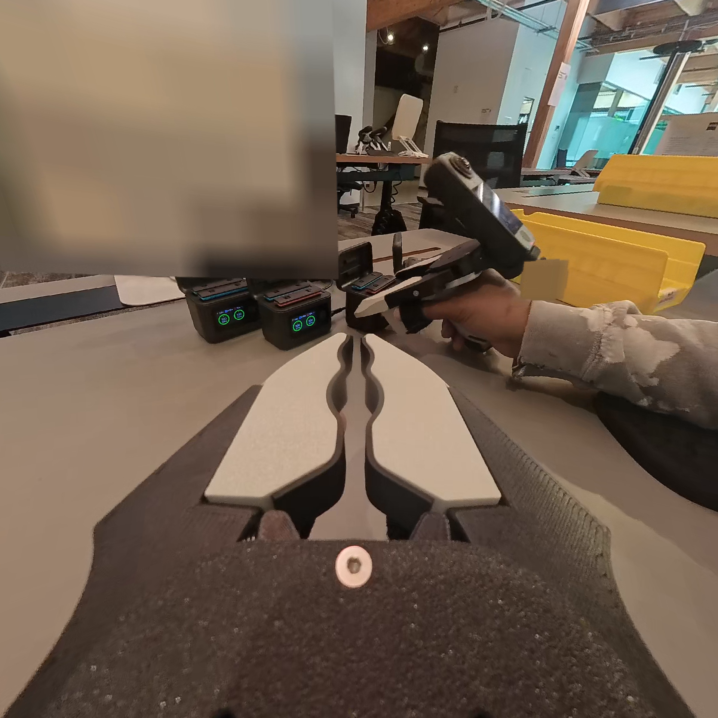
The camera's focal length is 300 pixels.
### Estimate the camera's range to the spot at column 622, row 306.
25.1cm from the camera.

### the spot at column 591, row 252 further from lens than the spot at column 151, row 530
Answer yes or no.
Yes

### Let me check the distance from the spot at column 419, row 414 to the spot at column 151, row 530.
approx 6.5cm

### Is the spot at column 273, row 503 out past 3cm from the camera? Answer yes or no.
Yes

